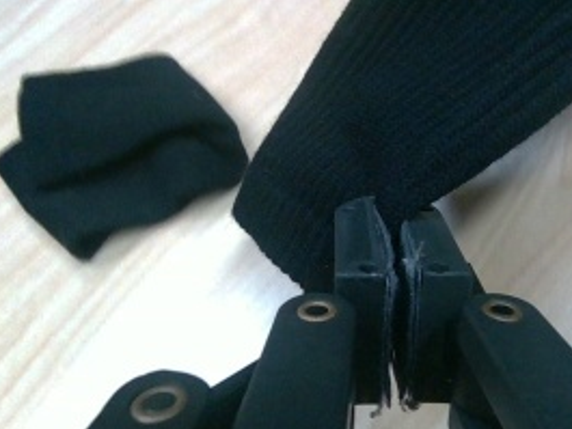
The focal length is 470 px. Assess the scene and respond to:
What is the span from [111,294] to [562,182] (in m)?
0.18

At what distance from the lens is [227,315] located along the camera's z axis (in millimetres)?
175

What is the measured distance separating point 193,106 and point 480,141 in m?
0.14

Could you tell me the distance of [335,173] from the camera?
12.0cm

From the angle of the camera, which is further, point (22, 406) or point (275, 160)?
point (22, 406)

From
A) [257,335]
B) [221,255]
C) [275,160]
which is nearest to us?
[275,160]

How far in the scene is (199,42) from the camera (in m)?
0.27

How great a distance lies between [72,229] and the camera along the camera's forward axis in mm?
203

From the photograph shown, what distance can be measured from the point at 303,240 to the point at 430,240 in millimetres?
50

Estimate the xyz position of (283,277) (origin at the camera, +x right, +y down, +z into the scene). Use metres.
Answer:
(0.000, 0.023, 0.175)

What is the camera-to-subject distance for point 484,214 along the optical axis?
0.530 feet

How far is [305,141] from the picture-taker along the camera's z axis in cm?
12.8

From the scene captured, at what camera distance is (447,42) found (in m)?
0.12

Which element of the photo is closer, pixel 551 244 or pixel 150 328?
pixel 551 244

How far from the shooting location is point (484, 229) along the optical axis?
0.16 m

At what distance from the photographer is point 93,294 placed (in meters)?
0.20

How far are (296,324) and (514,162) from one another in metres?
0.13

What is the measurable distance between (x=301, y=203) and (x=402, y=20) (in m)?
0.05

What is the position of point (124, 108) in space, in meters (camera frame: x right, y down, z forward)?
(-0.070, -0.046, 0.215)

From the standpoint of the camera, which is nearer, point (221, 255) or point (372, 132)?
point (372, 132)

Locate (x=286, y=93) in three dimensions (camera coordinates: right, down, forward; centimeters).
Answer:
(0.1, -5.7, 22.5)

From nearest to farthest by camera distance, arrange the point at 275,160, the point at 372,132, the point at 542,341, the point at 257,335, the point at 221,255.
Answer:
the point at 542,341, the point at 372,132, the point at 275,160, the point at 257,335, the point at 221,255

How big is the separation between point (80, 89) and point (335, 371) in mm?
216
